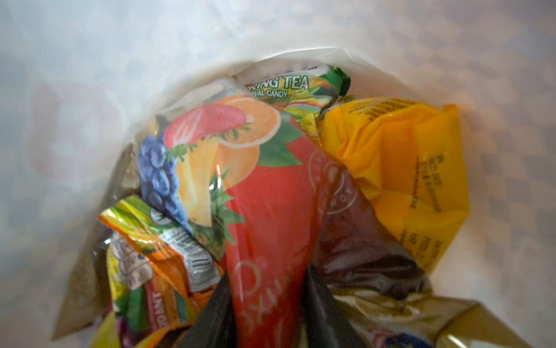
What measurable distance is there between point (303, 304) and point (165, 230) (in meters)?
0.072

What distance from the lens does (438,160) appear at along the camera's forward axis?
102 millimetres

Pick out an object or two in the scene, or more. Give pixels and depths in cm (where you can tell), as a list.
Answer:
- red fruit-printed packet (271, 210)
- green packet (296, 87): 16.2 cm
- yellow packet (400, 168): 10.8 cm
- paper bag (90, 90): 10.3 cm

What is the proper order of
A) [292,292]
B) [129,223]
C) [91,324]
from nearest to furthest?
[292,292] → [129,223] → [91,324]

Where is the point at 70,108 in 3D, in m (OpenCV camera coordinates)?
(-0.101, -0.028, 0.098)

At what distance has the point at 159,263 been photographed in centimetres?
9.4

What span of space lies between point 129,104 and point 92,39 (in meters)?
0.037

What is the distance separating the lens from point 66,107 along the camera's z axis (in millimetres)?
96

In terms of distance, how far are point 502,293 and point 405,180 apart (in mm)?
65

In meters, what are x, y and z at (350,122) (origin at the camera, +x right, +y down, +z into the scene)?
(0.048, -0.025, 0.116)

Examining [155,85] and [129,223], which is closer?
[129,223]

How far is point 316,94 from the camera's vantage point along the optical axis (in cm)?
15.3

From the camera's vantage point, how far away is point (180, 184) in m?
0.093

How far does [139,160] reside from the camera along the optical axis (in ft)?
0.362

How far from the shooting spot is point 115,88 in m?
0.113

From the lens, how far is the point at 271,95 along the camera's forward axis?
0.541 ft

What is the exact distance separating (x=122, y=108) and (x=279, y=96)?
110 mm
